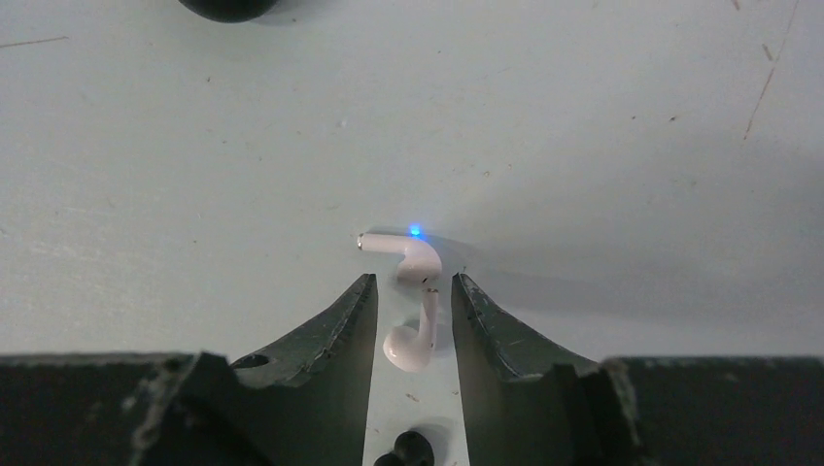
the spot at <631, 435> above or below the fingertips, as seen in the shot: below
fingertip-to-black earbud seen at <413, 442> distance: 69 millimetres
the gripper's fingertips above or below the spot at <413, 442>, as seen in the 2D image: above
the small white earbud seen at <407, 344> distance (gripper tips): 27 millimetres
